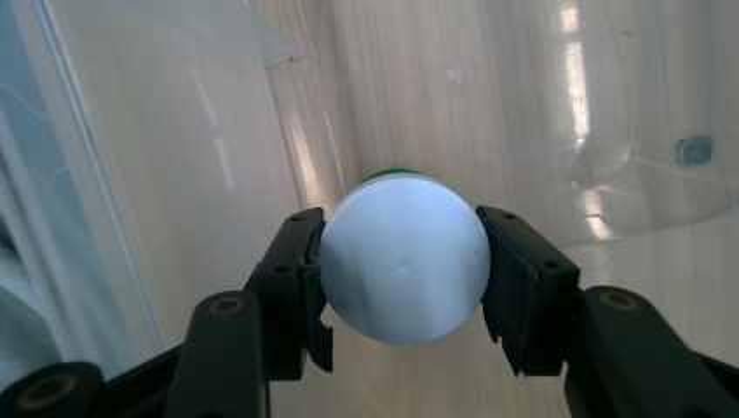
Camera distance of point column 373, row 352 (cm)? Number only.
17

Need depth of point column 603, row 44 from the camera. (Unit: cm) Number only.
13

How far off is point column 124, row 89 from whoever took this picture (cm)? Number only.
15

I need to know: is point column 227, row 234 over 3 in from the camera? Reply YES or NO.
YES

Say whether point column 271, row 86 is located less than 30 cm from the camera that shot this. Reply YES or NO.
YES

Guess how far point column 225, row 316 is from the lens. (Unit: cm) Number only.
6

